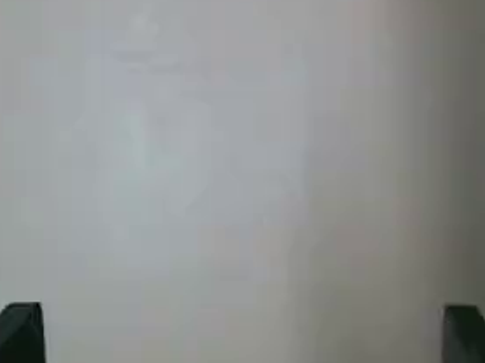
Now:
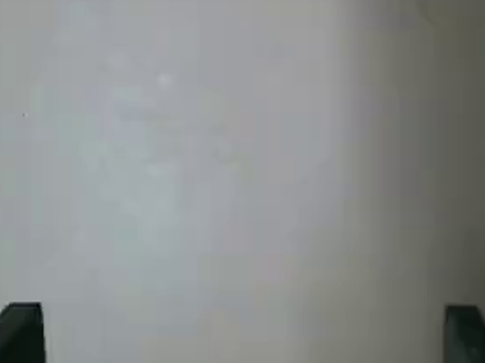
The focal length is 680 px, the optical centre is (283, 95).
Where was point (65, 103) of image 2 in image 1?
[46, 44]
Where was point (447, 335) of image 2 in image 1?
on the gripper
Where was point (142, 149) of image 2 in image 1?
[120, 87]
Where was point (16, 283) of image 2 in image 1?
[6, 219]
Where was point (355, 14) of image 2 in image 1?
out of view
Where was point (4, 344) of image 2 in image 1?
on the gripper
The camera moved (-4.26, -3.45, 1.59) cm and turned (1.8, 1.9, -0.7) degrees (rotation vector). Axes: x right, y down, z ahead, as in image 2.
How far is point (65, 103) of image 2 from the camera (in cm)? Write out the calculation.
In image 1: (46, 44)
Lens distortion: small
With the camera's turn undone = (46, 44) rotated by (-1.8, -1.9, 0.7) degrees = (21, 62)
Disparity in x = 21 - 65 = -44 px
Pixels from centre = 21 - 283 = -262 px
Depth = (focal length * move right - pixels from centre * move ahead) / disparity = (680 * (-4.26) - (-262) * 1.59) / (-44) = (-2896.8 - (-416.58)) / (-44) = -2480.22 / (-44) = 56.4 cm
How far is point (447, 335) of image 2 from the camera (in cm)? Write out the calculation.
In image 1: it moves with the camera, so can't triangulate
Depth by eye ~ 14.8 cm
